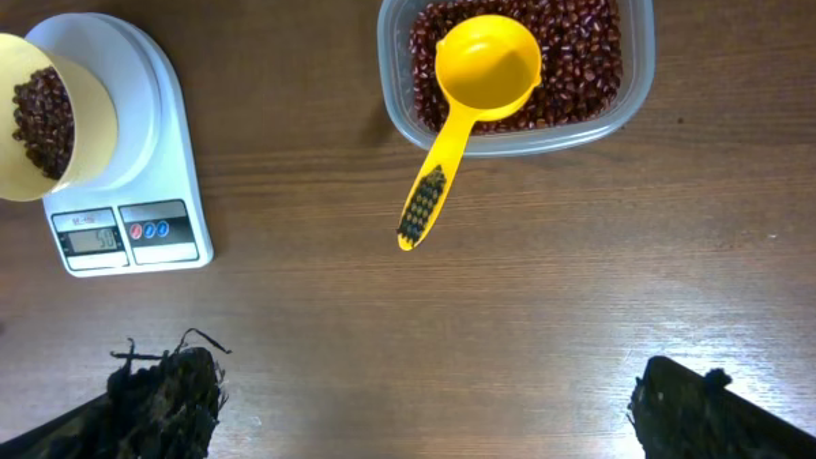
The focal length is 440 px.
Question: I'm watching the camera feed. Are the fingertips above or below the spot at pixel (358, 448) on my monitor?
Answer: above

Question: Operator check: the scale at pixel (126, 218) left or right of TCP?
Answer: left

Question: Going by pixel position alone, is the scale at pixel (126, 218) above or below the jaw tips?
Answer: above

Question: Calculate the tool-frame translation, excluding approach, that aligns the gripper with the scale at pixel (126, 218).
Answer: left: 0.273 m, then down: 0.094 m

